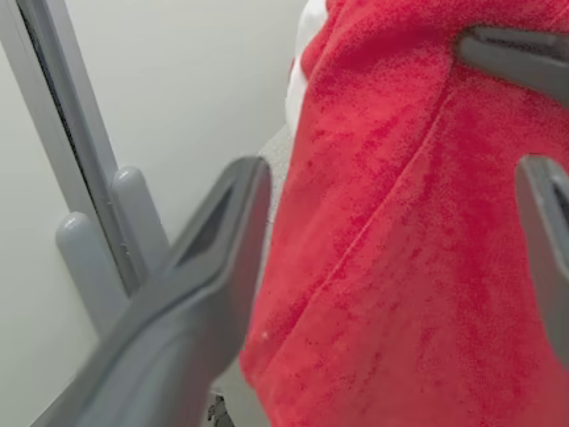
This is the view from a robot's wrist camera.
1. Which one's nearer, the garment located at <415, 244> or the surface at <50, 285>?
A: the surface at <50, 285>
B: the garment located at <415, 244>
B
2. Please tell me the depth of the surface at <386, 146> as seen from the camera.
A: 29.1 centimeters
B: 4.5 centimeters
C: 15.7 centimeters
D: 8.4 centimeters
C
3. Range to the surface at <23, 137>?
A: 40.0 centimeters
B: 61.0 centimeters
B
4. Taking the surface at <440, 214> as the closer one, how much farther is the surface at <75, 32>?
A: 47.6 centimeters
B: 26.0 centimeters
A
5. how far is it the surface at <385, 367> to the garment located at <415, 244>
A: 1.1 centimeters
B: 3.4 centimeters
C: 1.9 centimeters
B
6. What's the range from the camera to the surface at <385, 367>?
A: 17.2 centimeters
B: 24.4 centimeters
A
